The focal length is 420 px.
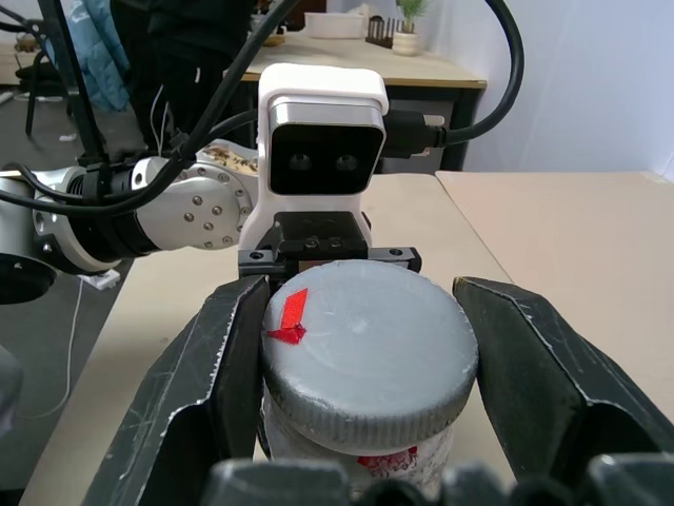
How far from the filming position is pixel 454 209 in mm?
559

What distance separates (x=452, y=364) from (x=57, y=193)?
0.235 meters

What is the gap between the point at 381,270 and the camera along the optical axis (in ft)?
0.344

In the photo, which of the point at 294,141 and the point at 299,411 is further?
the point at 294,141

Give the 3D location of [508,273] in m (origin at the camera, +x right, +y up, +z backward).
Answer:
(0.188, -0.019, -0.438)

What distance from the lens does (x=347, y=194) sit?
0.561 feet

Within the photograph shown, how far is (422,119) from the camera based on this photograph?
0.160 metres

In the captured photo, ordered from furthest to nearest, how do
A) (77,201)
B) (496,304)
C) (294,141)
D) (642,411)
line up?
(77,201) > (294,141) > (496,304) > (642,411)

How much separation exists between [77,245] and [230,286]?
205 mm

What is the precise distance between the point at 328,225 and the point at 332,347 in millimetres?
89

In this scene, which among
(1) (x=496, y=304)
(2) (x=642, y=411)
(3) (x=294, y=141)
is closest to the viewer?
(2) (x=642, y=411)

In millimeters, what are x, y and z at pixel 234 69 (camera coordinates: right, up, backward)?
(-34, 66, -147)

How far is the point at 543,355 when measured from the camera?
6.5cm

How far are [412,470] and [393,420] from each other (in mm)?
19

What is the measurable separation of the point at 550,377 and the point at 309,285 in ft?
0.177

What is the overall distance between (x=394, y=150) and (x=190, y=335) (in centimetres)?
12.0

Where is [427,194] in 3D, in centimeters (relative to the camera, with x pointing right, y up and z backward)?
(13.8, 8.8, -59.3)

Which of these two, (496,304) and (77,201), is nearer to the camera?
(496,304)

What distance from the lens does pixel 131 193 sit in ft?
0.723

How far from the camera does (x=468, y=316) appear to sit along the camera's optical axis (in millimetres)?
95

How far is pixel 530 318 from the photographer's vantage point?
7.1cm

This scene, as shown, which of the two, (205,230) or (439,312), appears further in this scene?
(205,230)

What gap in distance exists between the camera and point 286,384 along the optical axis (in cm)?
7.7
